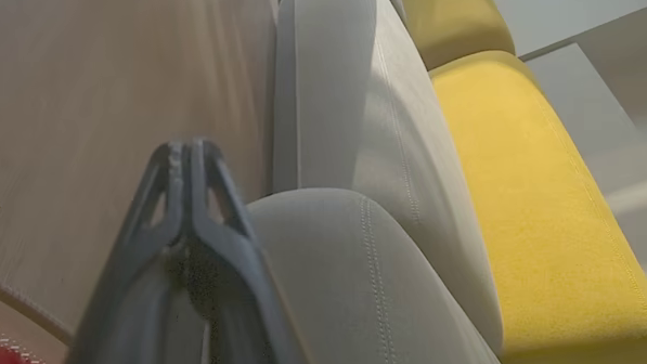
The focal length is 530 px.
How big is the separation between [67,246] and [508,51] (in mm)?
1911

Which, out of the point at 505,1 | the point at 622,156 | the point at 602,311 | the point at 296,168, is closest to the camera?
the point at 296,168

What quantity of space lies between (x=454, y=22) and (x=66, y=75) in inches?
67.92

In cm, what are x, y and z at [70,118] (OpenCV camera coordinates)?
(-36.6, -8.7, 72.1)

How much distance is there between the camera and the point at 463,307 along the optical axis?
1.16 m

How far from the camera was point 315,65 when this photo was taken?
1.37 metres

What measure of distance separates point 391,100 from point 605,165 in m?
1.18

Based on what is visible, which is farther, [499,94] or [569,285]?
[499,94]

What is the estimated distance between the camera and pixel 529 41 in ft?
7.95

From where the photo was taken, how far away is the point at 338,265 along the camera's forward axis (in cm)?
68.8

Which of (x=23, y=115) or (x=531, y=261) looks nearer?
(x=23, y=115)

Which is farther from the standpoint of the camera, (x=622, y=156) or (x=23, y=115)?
(x=622, y=156)

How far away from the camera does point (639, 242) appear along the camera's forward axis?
1916mm

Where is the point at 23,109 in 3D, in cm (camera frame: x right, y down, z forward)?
(-39.6, -9.0, 63.9)

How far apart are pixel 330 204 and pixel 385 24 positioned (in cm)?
89.0

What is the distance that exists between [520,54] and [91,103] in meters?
2.05

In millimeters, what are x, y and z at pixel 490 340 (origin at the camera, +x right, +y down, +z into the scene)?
(334, 321, 1277)

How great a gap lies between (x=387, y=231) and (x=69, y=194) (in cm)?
42.5

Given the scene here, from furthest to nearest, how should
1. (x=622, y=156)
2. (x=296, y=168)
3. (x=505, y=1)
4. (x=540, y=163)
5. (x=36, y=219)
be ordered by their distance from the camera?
(x=505, y=1) → (x=622, y=156) → (x=540, y=163) → (x=296, y=168) → (x=36, y=219)

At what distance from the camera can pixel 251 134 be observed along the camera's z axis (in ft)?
4.14

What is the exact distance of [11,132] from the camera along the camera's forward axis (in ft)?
2.01

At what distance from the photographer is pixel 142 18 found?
3.192 feet

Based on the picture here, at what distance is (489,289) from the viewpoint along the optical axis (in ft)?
4.16
